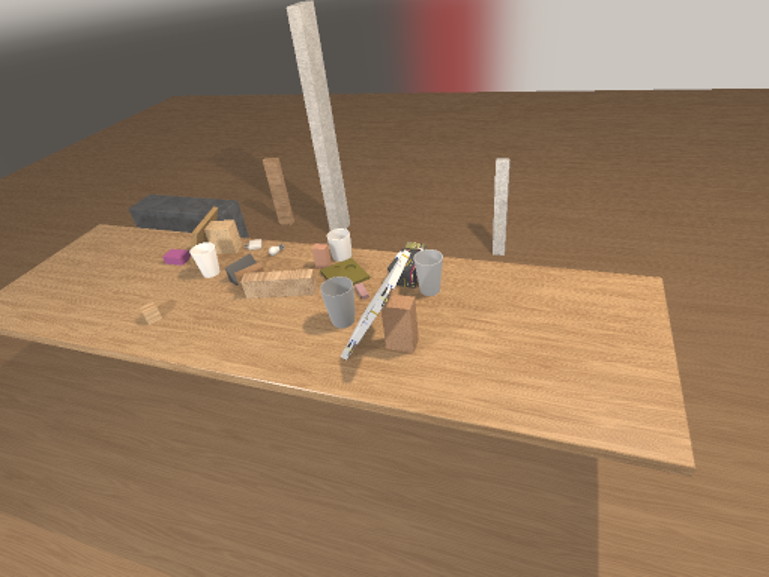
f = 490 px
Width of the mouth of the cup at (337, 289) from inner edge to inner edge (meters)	0.076 m
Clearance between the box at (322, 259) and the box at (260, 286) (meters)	0.086 m
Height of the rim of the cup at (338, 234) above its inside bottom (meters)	0.074 m
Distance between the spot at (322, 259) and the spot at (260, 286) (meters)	0.199 m
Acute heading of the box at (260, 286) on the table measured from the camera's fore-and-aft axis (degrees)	83°
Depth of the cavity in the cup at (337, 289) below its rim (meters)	0.109 m
